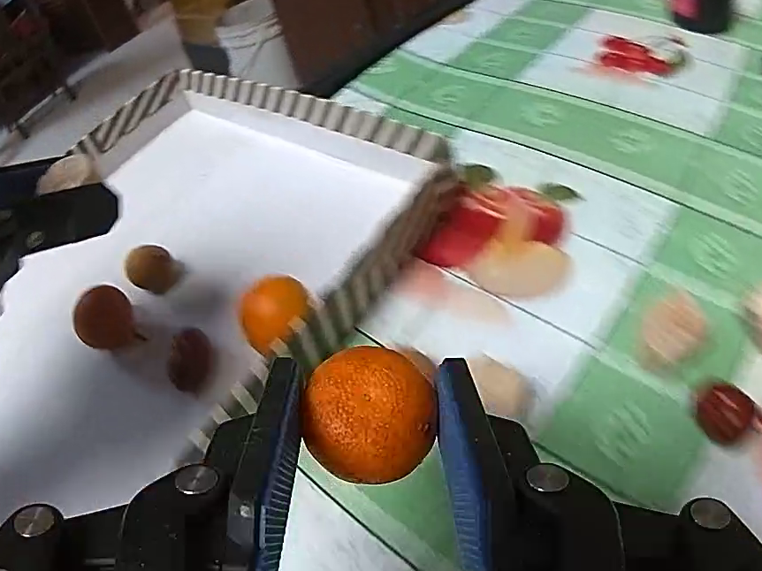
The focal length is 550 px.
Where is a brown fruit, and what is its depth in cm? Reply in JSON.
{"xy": [101, 313], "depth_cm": 23.4}
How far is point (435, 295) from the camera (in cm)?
23.8
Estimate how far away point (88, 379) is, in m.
0.24
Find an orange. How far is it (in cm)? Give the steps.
Position in the image: (366, 405)
Endpoints: (369, 346), (369, 483)
Apparent size = 483 - 346 = 137 px
Real size ~ 3.0 cm
Distance from the camera = focal length * real size / apparent size = 550 * 3.0 / 137 = 12.0 cm
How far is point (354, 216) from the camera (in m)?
0.28
